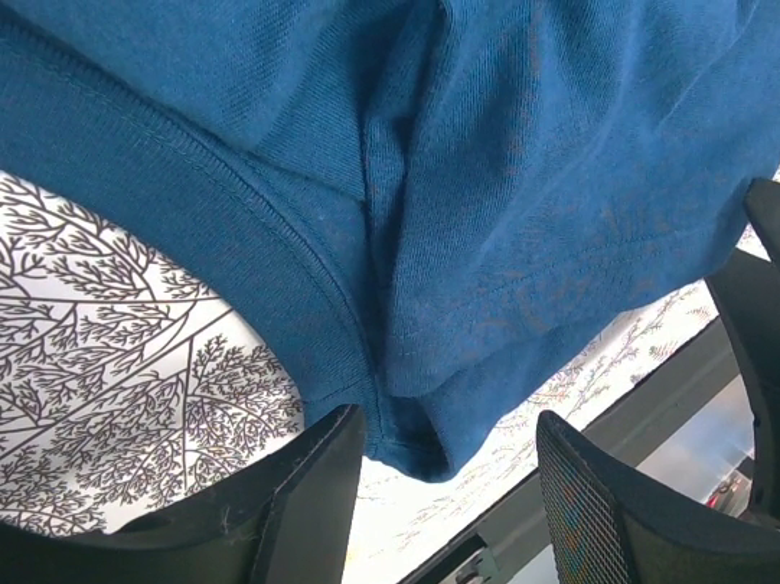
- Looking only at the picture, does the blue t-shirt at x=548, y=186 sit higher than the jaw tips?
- Yes.
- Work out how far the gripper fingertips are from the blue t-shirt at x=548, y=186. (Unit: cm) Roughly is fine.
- 7 cm.
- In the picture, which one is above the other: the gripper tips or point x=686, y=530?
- The gripper tips.
